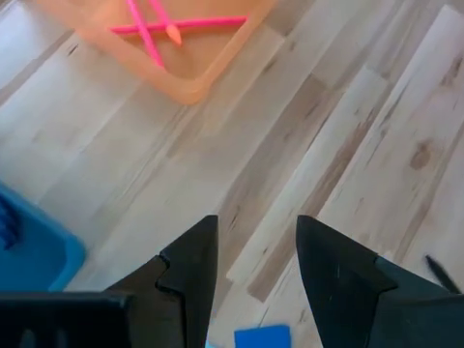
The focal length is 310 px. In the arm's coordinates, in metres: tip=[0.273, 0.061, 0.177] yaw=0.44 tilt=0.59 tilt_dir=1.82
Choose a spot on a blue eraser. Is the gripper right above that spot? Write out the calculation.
Blue eraser: at (258, 333)
Spot straight below the gripper: (220, 243)
Offset right in the image ≈ 0.035 m
Offset up in the image ≈ -0.081 m
Image right, in the arm's axes = (cos(yaw), sin(yaw)) = (cos(0.44), sin(0.44)) = (0.905, 0.426)
Image up, in the arm's axes = (-sin(yaw), cos(yaw)) = (-0.426, 0.905)
Move = offset right × image right + offset up × image up = 0.035 × (0.905, 0.426) + (-0.081) × (-0.426, 0.905) = (0.066, -0.058) m
Goal = tip + move = (0.273, 0.061) + (0.066, -0.058) = (0.339, 0.003) m
Distance to move = √(0.066² + (-0.058)²) = 0.088 m
Lined up (within 0.02 m)? 0.088 ≥ 0.02, so no
